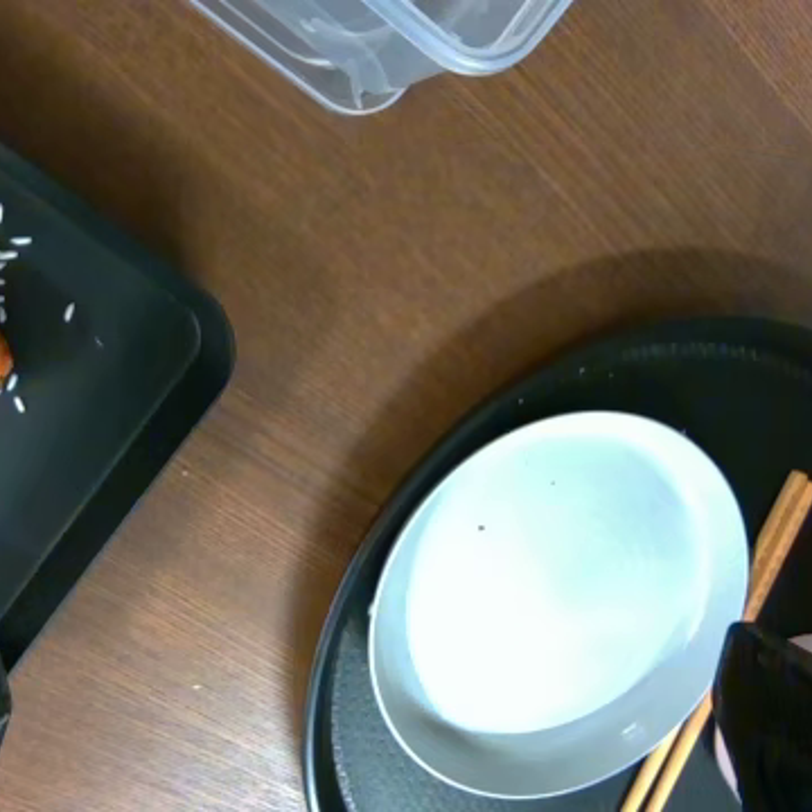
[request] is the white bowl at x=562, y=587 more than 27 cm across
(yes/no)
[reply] no
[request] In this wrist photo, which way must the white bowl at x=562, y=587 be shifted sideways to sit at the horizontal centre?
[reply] left
